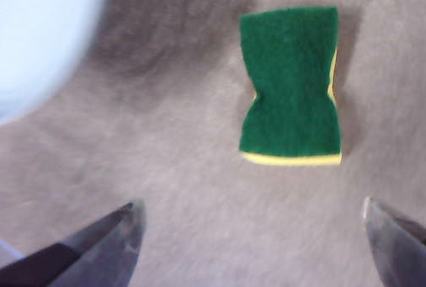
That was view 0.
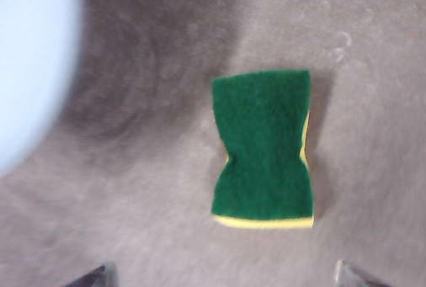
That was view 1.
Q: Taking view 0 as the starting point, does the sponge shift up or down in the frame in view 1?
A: down
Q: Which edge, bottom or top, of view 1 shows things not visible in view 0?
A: top
